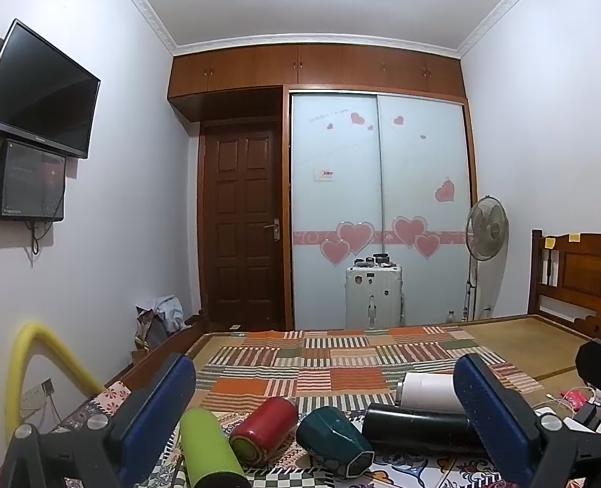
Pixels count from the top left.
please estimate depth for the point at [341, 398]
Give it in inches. Approximately 32.8 inches.
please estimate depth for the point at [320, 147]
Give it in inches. Approximately 90.8 inches.
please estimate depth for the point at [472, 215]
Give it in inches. Approximately 68.5 inches.
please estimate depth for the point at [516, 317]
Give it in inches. Approximately 57.3 inches.
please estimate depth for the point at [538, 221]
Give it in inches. Approximately 57.5 inches.
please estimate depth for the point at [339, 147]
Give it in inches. Approximately 90.5 inches.
